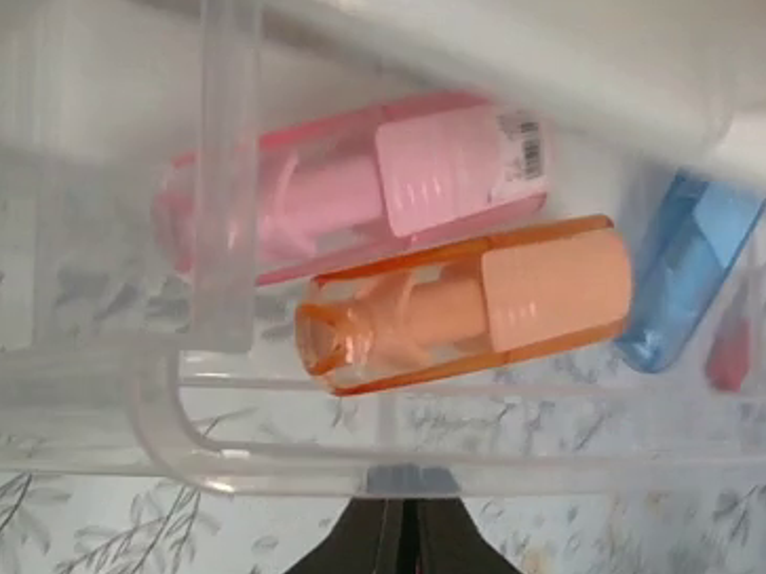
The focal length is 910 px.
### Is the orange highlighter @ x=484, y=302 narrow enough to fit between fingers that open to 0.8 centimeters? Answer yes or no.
No

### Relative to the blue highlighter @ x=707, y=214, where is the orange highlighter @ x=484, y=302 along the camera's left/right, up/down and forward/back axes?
Left 6.0 centimeters, then down 2.7 centimeters, then back 8.6 centimeters

